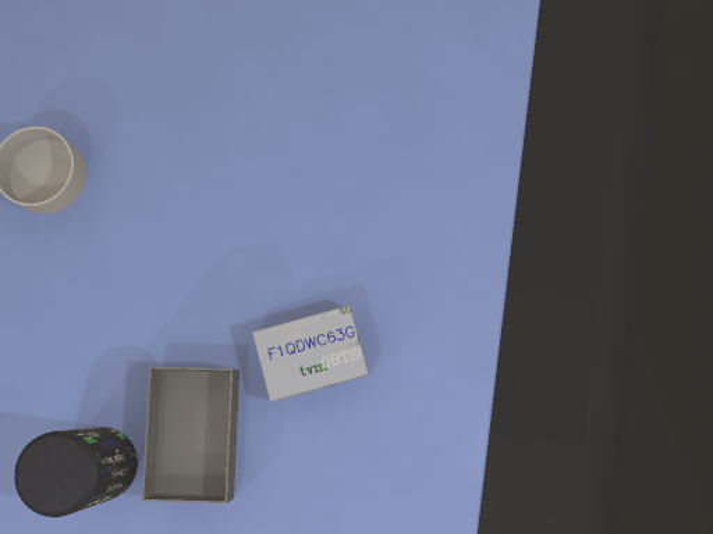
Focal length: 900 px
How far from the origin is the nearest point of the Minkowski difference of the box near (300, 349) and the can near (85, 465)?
13.4 cm
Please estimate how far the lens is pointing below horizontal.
81 deg
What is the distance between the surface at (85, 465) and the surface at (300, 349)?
20.3 cm
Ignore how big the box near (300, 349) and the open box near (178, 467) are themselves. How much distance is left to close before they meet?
2.5 cm
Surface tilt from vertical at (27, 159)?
89 deg
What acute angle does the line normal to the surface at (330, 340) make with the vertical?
0 deg
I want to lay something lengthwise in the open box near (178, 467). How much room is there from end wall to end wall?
11.2 cm
